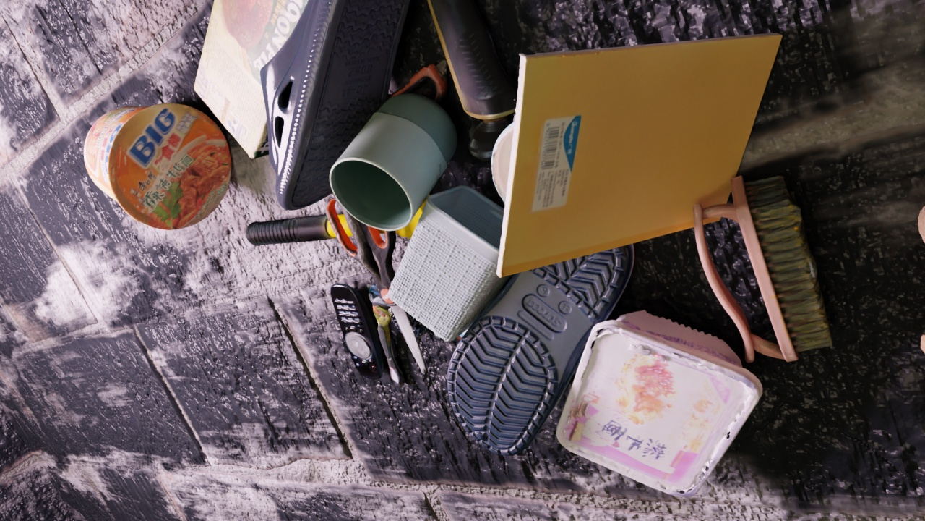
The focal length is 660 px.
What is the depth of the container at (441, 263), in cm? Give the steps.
Edges: (484, 196), (428, 328)
Physical size across the view ≈ 13.4 cm
Size in pixels = √((484 − 428)² + (328 − 196)²) = 143 px
Depth = focal length × physical size / size in pixels = 660 × 13.4 / 143 = 61.8 cm
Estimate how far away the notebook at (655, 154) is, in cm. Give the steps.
Edges: (498, 274), (780, 36)
Physical size across the view ≈ 24.3 cm
Size in pixels = √((780 − 498)² + (274 − 36)²) = 369 px
Depth = focal length × physical size / size in pixels = 660 × 24.3 / 369 = 43.5 cm
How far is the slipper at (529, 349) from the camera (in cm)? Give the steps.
Edges: (629, 245), (494, 452)
Physical size across the view ≈ 23.0 cm
Size in pixels = √((629 − 494)² + (452 − 245)²) = 247 px
Depth = focal length × physical size / size in pixels = 660 × 23.0 / 247 = 61.5 cm
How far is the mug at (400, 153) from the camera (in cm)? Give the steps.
Edges: (437, 102), (355, 218)
Physical size across the view ≈ 13.0 cm
Size in pixels = √((437 − 355)² + (218 − 102)²) = 142 px
Depth = focal length × physical size / size in pixels = 660 × 13.0 / 142 = 60.4 cm
